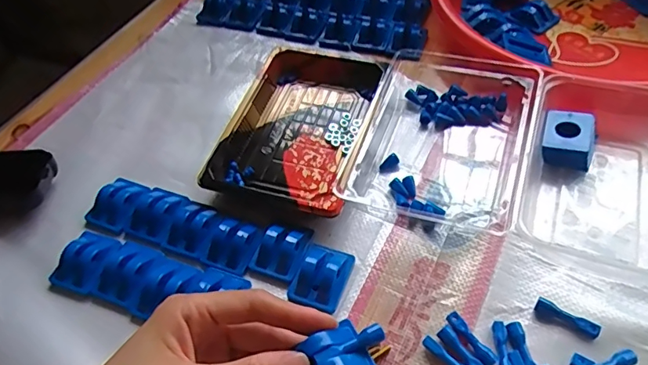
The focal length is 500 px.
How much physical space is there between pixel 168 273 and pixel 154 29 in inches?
12.93

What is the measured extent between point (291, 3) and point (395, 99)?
19.4cm

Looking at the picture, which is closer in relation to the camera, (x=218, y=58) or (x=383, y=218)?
(x=383, y=218)

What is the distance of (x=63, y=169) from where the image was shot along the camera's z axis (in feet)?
1.36

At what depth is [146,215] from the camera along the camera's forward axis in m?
0.37

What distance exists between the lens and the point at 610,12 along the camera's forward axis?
1.639ft

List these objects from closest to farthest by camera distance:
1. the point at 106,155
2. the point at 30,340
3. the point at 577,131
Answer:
1. the point at 30,340
2. the point at 577,131
3. the point at 106,155

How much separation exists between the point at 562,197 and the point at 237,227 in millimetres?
239

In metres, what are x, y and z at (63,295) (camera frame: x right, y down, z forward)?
(-0.182, 0.079, 0.345)

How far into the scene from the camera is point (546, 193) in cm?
37.0

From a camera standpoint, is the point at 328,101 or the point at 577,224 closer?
the point at 577,224

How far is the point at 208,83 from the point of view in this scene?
0.48 meters

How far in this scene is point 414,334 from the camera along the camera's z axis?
310 mm

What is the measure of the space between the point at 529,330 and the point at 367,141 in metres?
0.17

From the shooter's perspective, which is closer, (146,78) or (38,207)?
(38,207)

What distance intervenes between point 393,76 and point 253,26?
187 mm

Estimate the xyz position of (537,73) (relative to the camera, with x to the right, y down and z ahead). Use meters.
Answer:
(0.172, -0.088, 0.401)

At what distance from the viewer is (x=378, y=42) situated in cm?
49.6

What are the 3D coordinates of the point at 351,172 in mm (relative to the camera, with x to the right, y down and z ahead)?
(20, -7, 364)

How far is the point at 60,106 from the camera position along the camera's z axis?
47.3 centimetres

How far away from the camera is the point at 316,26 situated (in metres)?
0.52

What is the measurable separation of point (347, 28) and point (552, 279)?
31.2cm

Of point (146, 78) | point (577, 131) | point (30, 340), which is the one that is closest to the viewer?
point (30, 340)
